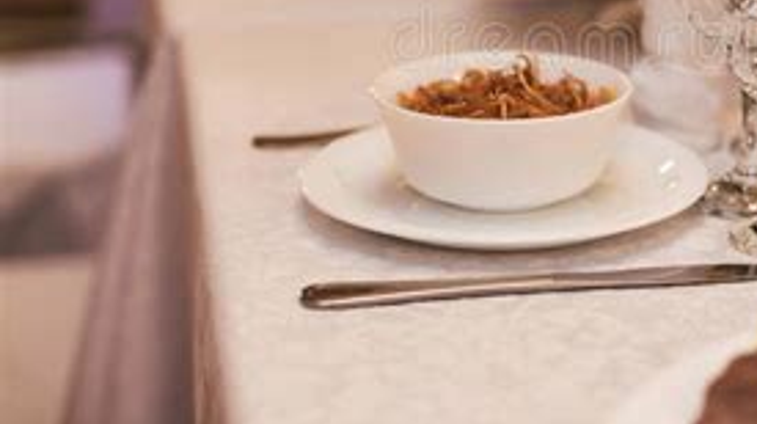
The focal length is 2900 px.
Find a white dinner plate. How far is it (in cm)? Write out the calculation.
Location: (571, 221)
Edges: (304, 196), (706, 188)
Size in the image = √((706 - 304)² + (196 - 188)²) = 402 px
Physical size ≈ 17.5 cm
Depth = focal length · physical size / size in the image = 2900 · 17.5 / 402 = 126.2 cm
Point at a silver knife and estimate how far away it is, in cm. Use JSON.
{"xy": [538, 282], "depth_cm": 118.8}
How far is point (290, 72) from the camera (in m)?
1.51
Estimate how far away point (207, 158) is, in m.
1.36
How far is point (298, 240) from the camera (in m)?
1.25
